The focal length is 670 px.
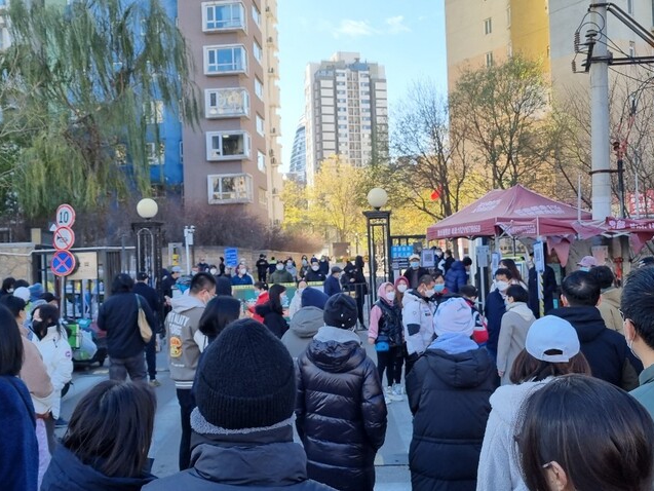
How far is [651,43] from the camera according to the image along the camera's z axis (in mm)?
12847

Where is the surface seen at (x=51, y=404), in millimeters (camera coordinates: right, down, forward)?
(-2241, 1292, 5375)

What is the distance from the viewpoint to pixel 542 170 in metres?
32.3

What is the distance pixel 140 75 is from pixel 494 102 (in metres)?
15.8

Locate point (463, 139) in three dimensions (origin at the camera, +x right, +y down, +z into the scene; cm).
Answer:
(649, -507, 3229)

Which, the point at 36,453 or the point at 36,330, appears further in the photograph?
the point at 36,330

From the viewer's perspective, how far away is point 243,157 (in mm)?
46515

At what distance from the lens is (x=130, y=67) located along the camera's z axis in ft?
90.3

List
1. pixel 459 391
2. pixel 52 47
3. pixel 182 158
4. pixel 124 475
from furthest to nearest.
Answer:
pixel 182 158 → pixel 52 47 → pixel 459 391 → pixel 124 475

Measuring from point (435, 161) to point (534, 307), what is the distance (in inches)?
907

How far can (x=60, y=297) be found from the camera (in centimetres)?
1321

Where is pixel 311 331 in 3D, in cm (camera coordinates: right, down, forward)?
(-13, 73, 568)

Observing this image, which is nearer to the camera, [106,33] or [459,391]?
[459,391]

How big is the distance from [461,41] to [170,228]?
25527 millimetres

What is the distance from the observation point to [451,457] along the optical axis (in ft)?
12.9

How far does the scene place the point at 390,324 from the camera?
9.40 metres

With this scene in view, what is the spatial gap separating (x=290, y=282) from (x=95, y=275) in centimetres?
696

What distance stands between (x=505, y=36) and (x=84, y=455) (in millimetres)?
48073

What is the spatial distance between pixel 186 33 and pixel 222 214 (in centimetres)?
1492

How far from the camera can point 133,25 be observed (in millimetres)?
27514

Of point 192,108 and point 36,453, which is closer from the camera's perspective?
point 36,453

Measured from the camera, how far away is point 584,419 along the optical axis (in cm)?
159

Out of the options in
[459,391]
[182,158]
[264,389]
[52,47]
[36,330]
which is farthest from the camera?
[182,158]
